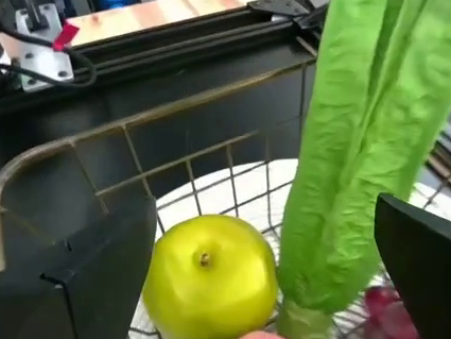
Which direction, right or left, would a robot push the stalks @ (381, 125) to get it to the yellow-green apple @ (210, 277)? Left.
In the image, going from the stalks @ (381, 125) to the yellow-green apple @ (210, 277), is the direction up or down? Down.
